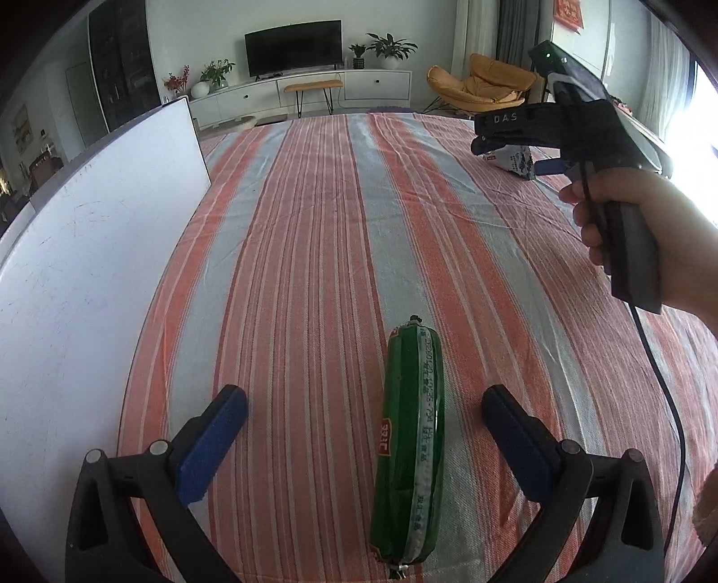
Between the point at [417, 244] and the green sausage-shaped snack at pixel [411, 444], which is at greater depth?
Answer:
the point at [417, 244]
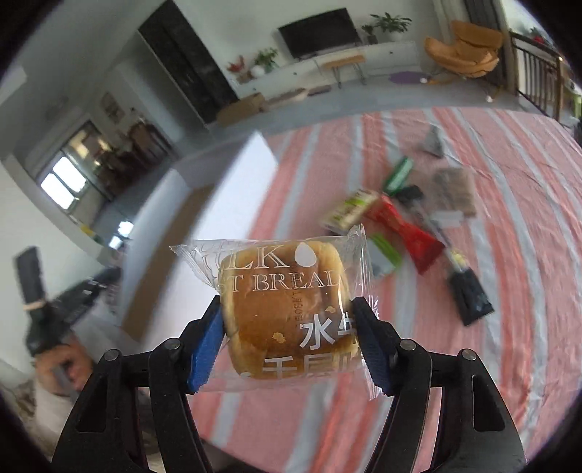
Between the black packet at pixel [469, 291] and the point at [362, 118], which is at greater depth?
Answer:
the point at [362, 118]
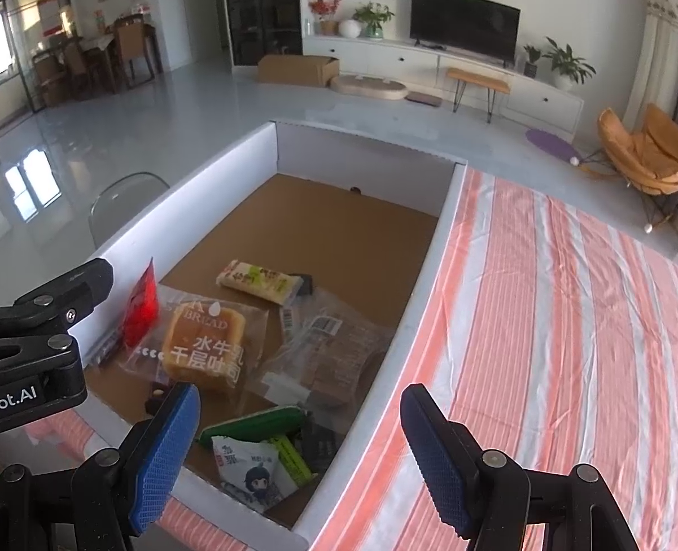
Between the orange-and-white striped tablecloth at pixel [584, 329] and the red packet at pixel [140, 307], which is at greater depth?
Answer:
the orange-and-white striped tablecloth
